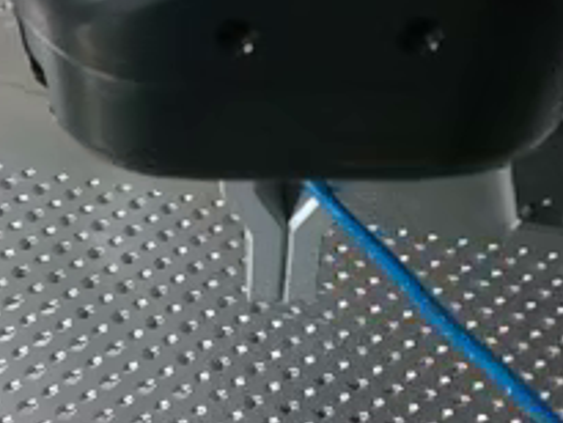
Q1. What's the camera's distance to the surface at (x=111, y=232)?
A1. 49.6 centimeters

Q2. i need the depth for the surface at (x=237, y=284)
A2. 49.5 centimeters

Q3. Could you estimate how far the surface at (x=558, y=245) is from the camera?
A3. 56.4 centimeters

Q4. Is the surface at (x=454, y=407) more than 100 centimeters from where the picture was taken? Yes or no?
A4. No

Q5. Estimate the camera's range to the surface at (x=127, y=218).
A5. 50.4 centimeters

